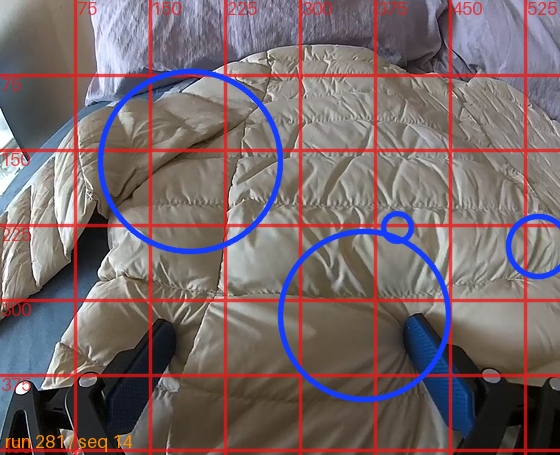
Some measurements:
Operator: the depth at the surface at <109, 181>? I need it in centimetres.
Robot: 14.2 centimetres
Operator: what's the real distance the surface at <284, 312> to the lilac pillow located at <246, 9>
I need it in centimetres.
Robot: 35.8 centimetres
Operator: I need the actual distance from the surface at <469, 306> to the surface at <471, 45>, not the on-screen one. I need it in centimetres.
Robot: 40.0 centimetres
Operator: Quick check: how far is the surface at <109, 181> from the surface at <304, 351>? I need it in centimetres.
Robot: 14.3 centimetres
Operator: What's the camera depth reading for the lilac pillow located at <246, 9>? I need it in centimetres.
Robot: 26.8 centimetres
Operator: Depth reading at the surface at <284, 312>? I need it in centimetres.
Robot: 9.3 centimetres
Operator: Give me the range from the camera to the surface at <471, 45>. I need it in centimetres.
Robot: 25.7 centimetres
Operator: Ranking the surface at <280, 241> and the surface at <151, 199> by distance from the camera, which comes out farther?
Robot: the surface at <151, 199>
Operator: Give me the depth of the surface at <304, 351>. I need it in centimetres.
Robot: 8.3 centimetres
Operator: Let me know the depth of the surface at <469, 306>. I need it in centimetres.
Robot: 8.2 centimetres
